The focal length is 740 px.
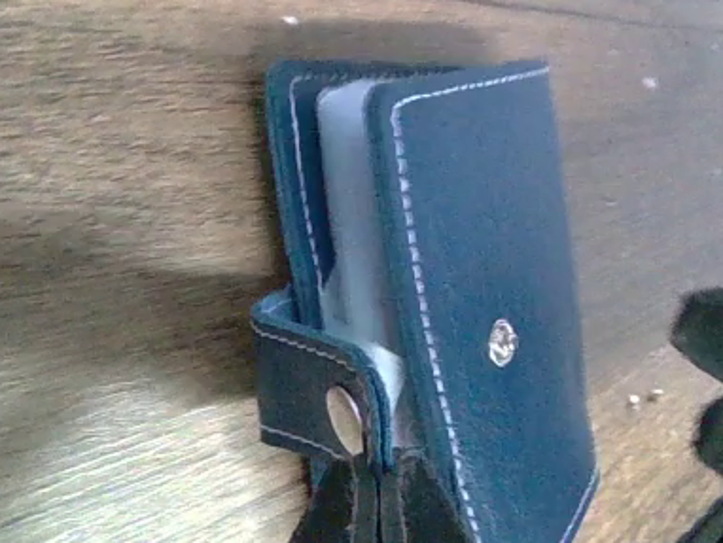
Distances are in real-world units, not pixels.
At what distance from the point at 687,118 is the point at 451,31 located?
0.133 m

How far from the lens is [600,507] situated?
22.1cm

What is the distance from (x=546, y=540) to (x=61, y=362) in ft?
0.327

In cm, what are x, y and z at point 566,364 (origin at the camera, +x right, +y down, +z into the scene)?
(4.6, 2.1, 16.8)

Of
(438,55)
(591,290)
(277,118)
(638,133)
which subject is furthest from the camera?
(638,133)

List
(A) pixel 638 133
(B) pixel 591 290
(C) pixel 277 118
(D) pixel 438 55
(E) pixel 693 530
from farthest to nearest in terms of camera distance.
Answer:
(E) pixel 693 530, (A) pixel 638 133, (B) pixel 591 290, (D) pixel 438 55, (C) pixel 277 118

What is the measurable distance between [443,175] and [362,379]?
0.042 meters

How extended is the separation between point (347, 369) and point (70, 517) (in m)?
0.048

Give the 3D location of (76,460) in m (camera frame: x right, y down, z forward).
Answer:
(-0.043, 0.029, 0.115)

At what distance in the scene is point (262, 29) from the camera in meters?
0.138

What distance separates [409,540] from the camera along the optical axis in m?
0.070

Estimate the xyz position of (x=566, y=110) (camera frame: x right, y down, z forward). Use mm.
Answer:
(59, -46, 210)

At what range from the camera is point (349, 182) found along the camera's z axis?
4.88 inches

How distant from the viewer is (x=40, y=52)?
11.0 centimetres

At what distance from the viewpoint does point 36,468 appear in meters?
0.111

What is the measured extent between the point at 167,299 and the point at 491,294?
0.059 meters

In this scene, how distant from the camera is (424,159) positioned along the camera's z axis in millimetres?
123

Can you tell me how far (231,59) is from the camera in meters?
0.133

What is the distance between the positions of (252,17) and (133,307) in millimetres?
58

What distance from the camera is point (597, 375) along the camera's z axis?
0.220 m

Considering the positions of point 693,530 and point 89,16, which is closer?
point 89,16

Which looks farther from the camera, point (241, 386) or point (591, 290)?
point (591, 290)

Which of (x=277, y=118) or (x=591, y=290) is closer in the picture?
(x=277, y=118)
